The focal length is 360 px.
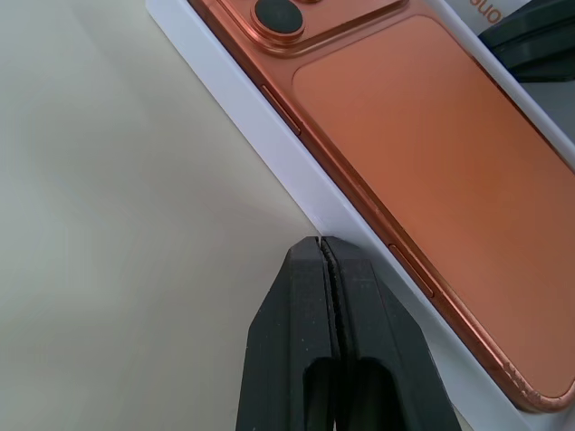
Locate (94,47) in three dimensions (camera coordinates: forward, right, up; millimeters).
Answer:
(108, -59, 51)

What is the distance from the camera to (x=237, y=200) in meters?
0.103

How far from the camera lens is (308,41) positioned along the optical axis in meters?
0.099

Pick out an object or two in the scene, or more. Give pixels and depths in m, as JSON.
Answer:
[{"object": "white box", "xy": [269, 148], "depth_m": 0.099}]

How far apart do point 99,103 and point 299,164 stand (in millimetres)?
61

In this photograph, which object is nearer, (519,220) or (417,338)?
(417,338)

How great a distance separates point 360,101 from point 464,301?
58mm

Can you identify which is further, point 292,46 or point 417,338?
point 292,46

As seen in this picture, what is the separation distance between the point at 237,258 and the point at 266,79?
1.90 inches

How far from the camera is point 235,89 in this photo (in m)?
0.100

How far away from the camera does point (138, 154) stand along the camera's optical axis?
0.100 metres

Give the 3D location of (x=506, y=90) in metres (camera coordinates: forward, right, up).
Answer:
(0.122, 0.075, 0.043)

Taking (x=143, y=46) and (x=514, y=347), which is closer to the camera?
(x=514, y=347)

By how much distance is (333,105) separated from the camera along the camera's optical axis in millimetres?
95

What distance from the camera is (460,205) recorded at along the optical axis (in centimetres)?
9.4

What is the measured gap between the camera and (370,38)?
0.108 metres

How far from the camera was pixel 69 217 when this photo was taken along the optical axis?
8.9 cm
